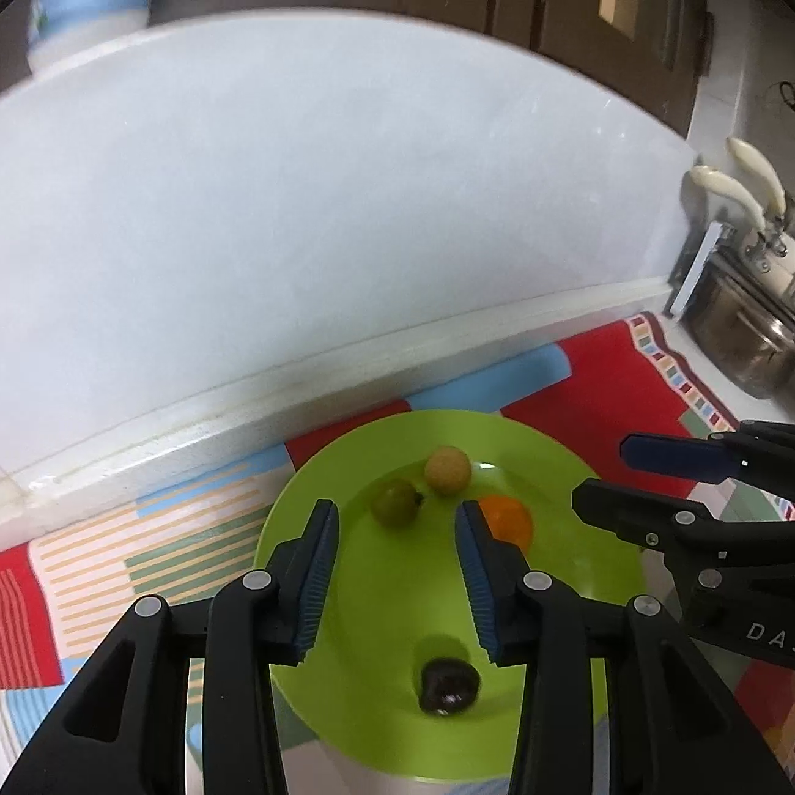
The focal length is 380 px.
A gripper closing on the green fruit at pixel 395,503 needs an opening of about 24 mm.
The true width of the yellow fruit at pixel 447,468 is 28 mm.
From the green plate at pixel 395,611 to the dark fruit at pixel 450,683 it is 52 mm.
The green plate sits 175 mm from the camera.
